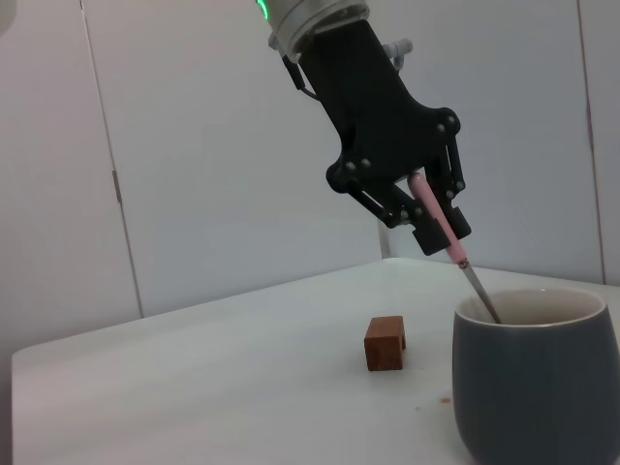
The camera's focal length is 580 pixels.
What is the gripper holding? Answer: A utensil with a pink handle
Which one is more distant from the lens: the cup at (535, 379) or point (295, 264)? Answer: point (295, 264)
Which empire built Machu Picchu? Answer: The Inca Empire
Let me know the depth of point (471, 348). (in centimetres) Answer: 31.5 centimetres
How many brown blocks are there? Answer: One
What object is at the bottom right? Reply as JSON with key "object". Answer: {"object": "dark grey cup"}
